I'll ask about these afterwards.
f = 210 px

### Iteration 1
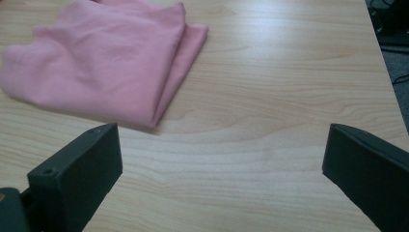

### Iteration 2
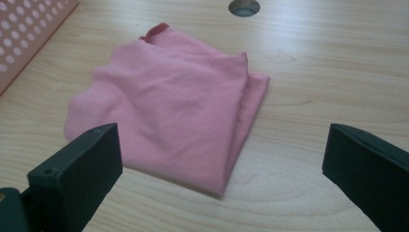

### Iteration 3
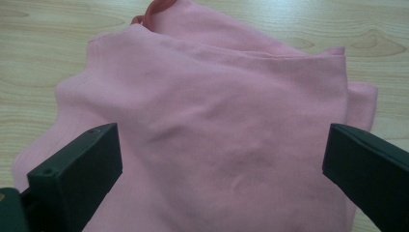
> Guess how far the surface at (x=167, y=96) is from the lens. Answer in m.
0.122 meters.
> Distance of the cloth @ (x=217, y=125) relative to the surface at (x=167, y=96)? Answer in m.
0.034 meters.
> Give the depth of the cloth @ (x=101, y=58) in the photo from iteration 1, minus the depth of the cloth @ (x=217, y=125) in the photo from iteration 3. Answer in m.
0.099 meters.
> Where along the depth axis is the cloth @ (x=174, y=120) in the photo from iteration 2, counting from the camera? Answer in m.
0.212 meters.
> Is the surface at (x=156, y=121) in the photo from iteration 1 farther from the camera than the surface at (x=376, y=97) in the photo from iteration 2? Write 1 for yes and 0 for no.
0
